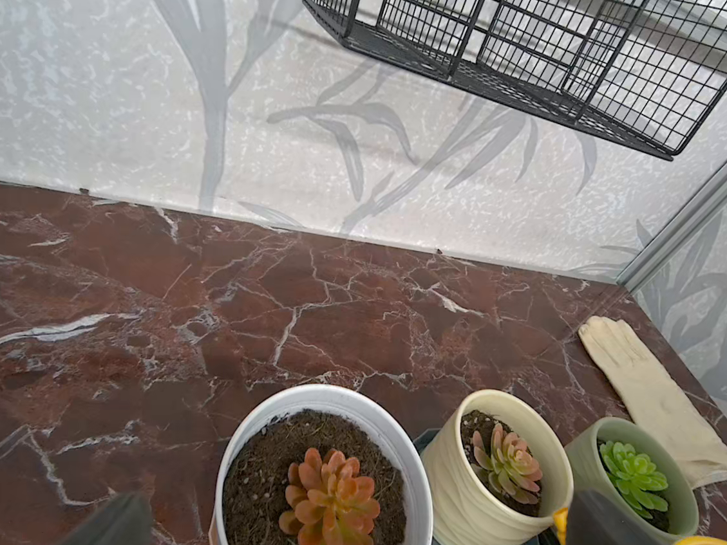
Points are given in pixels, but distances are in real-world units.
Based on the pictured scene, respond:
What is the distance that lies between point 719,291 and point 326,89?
73.4 cm

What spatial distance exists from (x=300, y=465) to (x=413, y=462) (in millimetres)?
73

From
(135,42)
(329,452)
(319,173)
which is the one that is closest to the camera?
(329,452)

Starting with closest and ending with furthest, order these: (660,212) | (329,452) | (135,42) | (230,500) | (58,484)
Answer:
(230,500) < (329,452) < (58,484) < (135,42) < (660,212)

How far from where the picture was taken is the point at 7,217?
443 millimetres

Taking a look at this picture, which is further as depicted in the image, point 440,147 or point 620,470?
point 440,147

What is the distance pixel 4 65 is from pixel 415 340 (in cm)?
51.9

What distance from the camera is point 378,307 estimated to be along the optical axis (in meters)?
0.555

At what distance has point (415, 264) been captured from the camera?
647mm

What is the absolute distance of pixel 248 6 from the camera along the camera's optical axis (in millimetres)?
443

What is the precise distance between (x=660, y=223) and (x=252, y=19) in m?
0.778

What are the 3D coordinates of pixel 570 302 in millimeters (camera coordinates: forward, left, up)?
(730, -344, -47)

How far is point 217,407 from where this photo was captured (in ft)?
1.273

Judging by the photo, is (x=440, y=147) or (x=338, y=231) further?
(x=338, y=231)

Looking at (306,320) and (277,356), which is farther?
(306,320)

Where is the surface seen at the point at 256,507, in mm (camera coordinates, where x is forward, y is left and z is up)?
(256, 63, -130)

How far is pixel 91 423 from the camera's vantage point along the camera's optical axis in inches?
13.46

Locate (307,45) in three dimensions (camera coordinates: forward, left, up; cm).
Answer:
(48.1, 6.3, 23.8)

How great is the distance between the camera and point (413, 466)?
284 millimetres

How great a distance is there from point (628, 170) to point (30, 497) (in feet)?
2.744

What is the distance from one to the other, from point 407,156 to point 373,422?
0.394 metres

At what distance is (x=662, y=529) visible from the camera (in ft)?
1.262

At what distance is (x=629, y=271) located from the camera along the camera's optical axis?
2.863 ft
